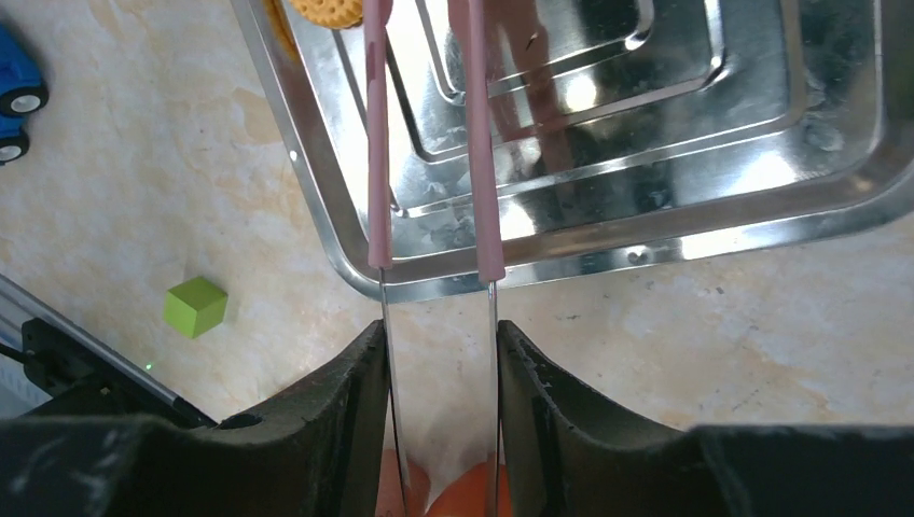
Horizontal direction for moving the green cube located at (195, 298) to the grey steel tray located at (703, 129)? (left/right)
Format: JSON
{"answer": "right"}
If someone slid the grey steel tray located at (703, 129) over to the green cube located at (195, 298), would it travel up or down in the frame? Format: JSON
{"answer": "down"}
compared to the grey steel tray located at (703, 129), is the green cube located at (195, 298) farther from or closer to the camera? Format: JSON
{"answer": "farther"}
